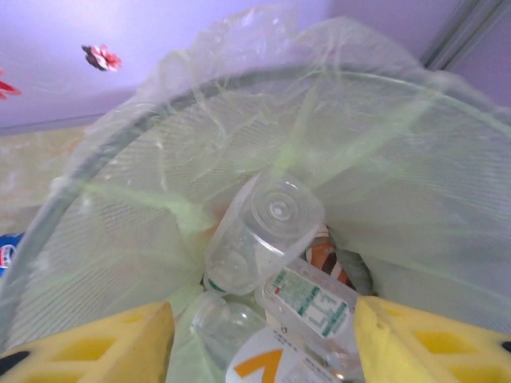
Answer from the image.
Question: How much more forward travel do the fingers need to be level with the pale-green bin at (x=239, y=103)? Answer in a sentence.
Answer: I'd say 3.3 in.

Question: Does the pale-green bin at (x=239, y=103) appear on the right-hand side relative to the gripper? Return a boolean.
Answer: False

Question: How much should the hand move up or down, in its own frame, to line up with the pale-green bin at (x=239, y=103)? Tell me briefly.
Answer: Approximately 1.9 in up.

